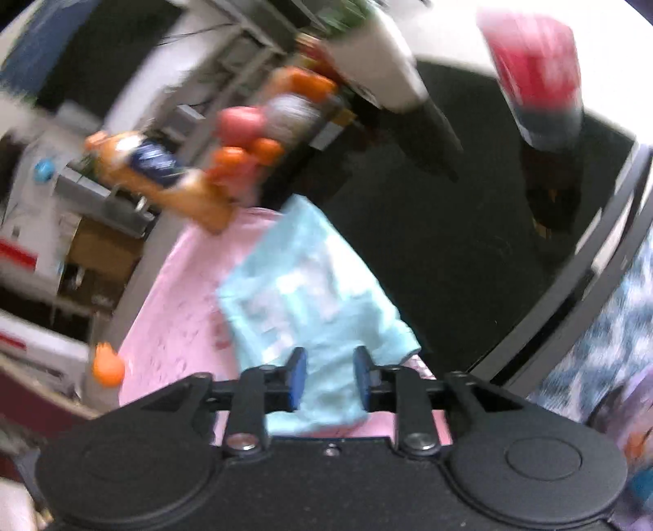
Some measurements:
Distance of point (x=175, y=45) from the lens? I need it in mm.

1463 mm

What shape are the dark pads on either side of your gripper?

Round, like flat discs

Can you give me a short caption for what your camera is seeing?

A black gripper reaches toward crumpled light blue and pink cloths beside a glossy dark tabletop.

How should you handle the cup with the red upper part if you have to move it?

Grip it gently around the side and keep it upright in case there is something in it.

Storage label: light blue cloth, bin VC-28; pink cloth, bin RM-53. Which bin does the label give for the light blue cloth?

Bin VC-28

